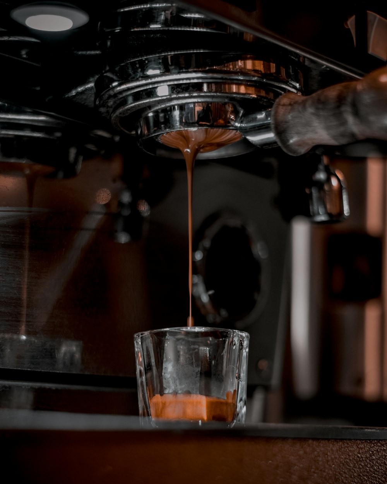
<question>Before I do anything, I need to know how wide the clear shot glass is. In cm, please. Roughly is fine. Say it as you would aloud.</question>
<answer>five centimetres</answer>
<question>What's the real length of the glass rim, longest dimension? In cm, please. Roughly is fine. Say it as you would aloud.</question>
<answer>five centimetres</answer>
<question>Quick check: how far is the coffee drip located at (190, 154) from the glass rim located at (191, 331)? In cm, please. Roughly is fine. Say it as you would aloud.</question>
<answer>nine centimetres</answer>
<question>So how long's the coffee drip located at (190, 154)? In cm, please. Roughly is fine. Say it as you would aloud.</question>
<answer>ten centimetres</answer>
